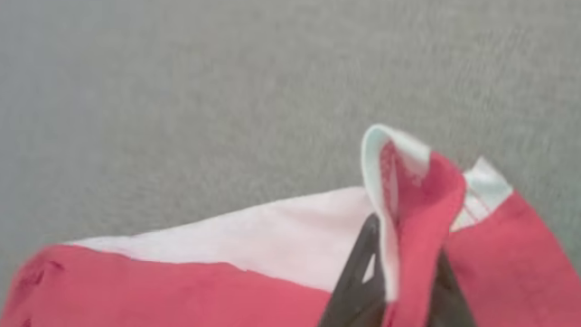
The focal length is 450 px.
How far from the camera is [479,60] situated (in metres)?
0.177

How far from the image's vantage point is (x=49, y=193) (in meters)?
0.314

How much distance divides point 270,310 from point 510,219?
0.089 metres

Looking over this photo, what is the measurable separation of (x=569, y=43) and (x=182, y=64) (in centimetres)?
21.1

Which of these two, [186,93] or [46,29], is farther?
[46,29]

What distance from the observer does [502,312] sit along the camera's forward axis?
0.120 meters

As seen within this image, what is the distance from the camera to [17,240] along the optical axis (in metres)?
0.317

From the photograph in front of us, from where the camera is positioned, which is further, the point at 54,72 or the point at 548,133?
the point at 54,72

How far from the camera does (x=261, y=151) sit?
224 mm

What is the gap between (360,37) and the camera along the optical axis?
8.55 inches

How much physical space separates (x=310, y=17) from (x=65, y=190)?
183mm

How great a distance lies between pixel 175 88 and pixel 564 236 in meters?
0.222

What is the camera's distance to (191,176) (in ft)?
0.802

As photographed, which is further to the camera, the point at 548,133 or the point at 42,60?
the point at 42,60

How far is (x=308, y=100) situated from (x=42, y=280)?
0.475ft

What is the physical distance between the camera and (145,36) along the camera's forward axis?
0.319 m

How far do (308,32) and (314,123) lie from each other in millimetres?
55

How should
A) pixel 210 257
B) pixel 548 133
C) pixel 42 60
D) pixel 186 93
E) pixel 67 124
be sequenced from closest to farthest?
pixel 548 133
pixel 210 257
pixel 186 93
pixel 67 124
pixel 42 60

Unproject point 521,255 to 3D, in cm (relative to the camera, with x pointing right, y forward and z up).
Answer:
(7.2, 12.8, -2.9)

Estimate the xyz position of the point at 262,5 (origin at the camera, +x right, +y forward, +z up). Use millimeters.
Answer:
(-15, 267, 89)

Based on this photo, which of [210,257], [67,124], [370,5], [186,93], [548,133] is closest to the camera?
[548,133]

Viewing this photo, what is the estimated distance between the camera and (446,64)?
0.185 meters

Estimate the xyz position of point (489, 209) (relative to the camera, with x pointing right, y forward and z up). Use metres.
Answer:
(0.067, 0.142, -0.015)
